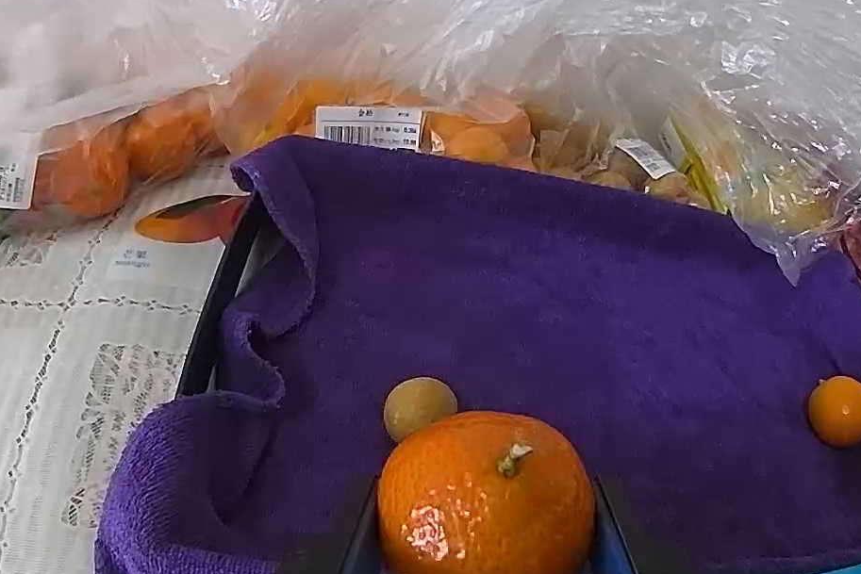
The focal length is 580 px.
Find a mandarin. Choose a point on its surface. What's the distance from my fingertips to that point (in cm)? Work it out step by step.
Where the fingertips would meet: at (484, 493), depth: about 13.1 cm
Mandarin: at (487, 516), depth: about 9.2 cm
Forward = object depth - fingertip depth = 9.2 - 13.1 = -3.9 cm
Right of the fingertips: about 0.0 cm
Down from the fingertips: about -0.6 cm
Total distance = sqrt(forward^2 + right^2 + down^2) = sqrt((-3.9)^2 + 0.0^2 + (-0.6)^2) = 3.9 cm
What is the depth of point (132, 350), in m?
0.194
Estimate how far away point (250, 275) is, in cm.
21.7
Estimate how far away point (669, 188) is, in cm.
31.0
